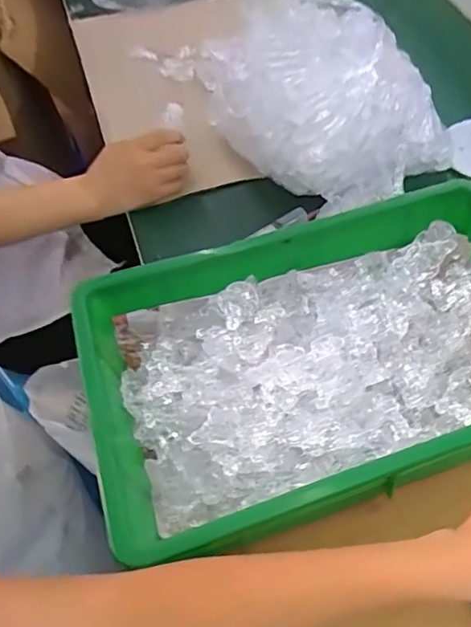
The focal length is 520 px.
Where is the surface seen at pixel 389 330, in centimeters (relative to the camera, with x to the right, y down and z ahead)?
(15.0, 2.0, 48.0)

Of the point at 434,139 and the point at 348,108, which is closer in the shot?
the point at 348,108

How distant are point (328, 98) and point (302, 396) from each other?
0.328 m

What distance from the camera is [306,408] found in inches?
16.98

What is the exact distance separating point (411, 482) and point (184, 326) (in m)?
0.267

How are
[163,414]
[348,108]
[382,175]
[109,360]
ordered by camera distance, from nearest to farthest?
1. [163,414]
2. [109,360]
3. [348,108]
4. [382,175]

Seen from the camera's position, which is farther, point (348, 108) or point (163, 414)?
point (348, 108)

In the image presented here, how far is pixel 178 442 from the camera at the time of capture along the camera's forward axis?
44.1cm

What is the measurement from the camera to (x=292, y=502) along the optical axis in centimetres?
34.9

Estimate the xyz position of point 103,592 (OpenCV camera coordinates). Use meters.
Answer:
(-0.073, 0.160, 0.288)

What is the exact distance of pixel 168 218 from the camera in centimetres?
74.4

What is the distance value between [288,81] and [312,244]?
0.212 metres

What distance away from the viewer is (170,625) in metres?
0.280

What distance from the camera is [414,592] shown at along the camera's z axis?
0.271m

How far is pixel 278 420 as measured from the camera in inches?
16.66

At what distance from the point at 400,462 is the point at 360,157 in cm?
37.0

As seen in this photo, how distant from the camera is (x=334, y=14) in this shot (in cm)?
69.8

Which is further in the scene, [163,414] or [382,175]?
[382,175]

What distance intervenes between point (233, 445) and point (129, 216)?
16.40 inches

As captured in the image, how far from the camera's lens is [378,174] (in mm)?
646

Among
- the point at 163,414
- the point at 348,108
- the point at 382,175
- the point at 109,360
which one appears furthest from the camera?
the point at 382,175

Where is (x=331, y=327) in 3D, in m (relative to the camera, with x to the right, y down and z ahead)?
(0.092, 0.018, 0.474)

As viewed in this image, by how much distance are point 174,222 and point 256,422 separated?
400 mm
